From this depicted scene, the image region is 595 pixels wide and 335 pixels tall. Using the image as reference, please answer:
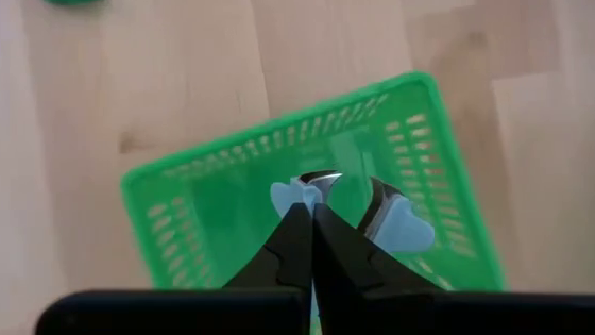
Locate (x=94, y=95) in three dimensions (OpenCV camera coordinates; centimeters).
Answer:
(-12.3, -4.4, 20.1)

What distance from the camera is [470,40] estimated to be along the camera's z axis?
21.8 centimetres

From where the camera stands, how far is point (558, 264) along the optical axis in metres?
0.222

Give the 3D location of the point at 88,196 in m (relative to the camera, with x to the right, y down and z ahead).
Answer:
(-0.126, 0.017, 0.201)

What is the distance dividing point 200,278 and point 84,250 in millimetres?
74

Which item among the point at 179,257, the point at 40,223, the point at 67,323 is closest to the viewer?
the point at 67,323

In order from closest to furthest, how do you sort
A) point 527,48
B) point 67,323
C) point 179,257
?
point 67,323
point 179,257
point 527,48

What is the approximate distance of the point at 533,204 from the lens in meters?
0.221

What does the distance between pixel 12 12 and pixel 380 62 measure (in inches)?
8.92

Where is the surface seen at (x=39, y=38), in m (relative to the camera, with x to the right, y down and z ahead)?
(-0.156, -0.078, 0.199)

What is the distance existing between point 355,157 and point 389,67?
0.060 meters

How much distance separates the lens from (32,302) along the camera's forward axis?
0.651ft

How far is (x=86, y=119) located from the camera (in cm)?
20.1

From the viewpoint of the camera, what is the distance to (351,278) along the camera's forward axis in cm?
6.4

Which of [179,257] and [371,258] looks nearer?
[371,258]

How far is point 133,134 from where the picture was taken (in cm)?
20.3

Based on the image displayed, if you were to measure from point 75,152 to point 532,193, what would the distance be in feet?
0.926

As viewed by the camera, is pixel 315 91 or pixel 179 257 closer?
pixel 179 257

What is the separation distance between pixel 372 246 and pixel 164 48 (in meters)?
0.184

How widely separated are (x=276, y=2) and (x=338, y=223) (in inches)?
6.60

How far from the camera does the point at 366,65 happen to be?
21.3 centimetres

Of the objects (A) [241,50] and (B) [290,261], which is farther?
(A) [241,50]

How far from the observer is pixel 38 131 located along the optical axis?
19.9cm
